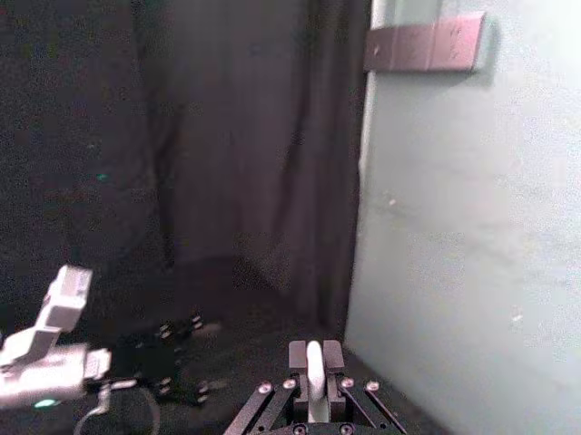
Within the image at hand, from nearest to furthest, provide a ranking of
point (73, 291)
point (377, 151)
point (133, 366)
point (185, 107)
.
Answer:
point (73, 291)
point (133, 366)
point (185, 107)
point (377, 151)

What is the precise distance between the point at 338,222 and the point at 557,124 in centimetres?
50.0

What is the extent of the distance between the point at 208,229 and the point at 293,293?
0.308 meters

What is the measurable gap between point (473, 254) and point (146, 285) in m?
0.698

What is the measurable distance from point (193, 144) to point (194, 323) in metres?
0.457

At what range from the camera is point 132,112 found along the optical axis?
0.713 metres

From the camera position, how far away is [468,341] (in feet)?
2.486

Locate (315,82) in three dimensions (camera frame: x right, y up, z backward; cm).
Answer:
(5.9, 31.8, -83.1)

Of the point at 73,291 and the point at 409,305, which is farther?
the point at 409,305

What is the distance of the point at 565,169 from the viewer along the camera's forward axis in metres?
0.575

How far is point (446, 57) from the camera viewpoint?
2.172 feet

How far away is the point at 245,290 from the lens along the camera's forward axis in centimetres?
79.0

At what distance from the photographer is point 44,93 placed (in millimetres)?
634

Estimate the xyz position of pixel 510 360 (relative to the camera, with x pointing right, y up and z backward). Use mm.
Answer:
(432, -280, -694)

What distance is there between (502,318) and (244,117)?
2.241 ft

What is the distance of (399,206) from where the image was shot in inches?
33.33

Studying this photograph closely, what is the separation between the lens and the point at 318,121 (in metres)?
0.858

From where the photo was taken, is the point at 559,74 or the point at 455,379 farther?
the point at 455,379

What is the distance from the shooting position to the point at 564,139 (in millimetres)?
570

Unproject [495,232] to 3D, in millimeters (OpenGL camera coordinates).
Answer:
(392, -28, -678)

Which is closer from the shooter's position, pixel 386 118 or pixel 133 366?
pixel 133 366

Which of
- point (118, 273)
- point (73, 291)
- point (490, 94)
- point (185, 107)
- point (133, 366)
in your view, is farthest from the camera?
point (118, 273)

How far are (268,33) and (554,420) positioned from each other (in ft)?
3.095
